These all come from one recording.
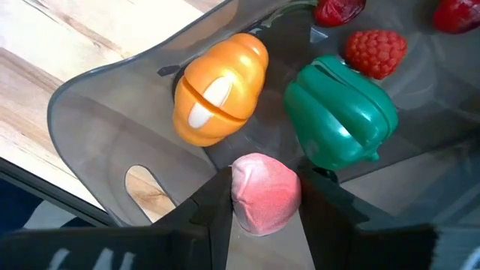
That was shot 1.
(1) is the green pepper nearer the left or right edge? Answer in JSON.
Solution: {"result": "right"}
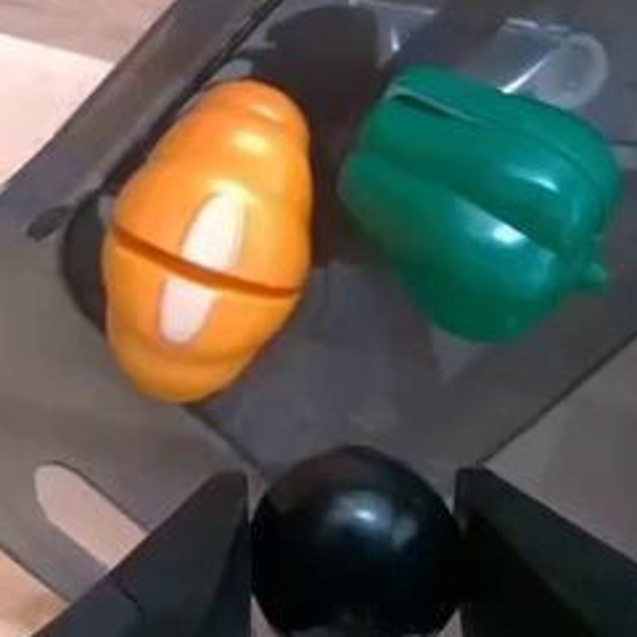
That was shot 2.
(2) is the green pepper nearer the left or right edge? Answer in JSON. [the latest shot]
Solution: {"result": "right"}
